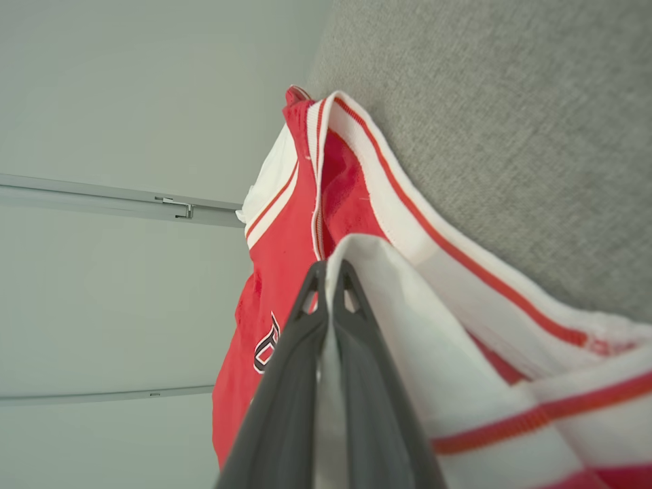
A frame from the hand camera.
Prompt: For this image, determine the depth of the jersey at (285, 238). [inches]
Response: 8.0 inches.

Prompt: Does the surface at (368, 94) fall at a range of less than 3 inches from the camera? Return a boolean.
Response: False

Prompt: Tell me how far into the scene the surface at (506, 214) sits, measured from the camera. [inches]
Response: 3.6 inches.

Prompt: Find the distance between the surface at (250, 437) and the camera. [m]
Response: 0.055 metres.

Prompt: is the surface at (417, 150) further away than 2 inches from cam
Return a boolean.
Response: True

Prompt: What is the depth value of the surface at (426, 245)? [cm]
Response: 11.0 centimetres.

